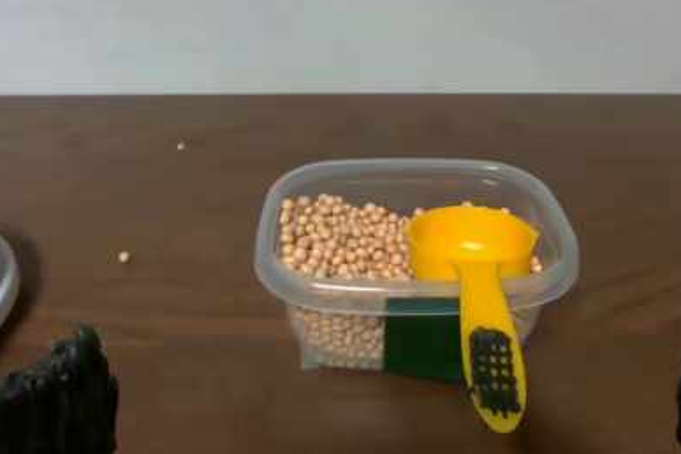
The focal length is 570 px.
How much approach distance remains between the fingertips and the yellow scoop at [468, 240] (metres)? 0.203
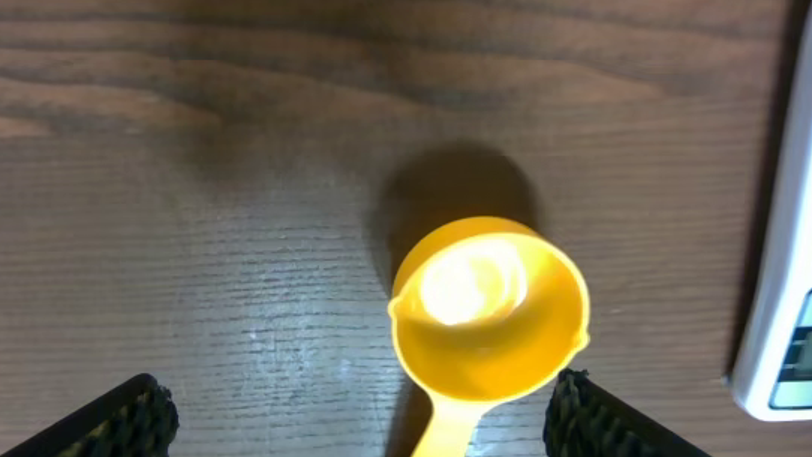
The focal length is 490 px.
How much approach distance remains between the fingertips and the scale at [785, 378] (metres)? 0.074
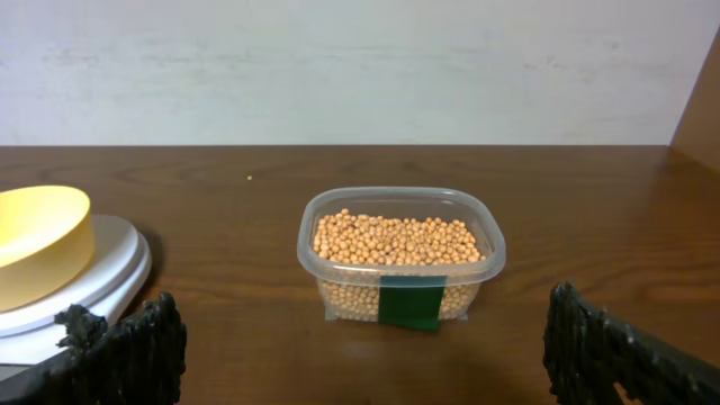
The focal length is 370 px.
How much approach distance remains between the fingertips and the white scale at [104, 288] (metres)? 0.159
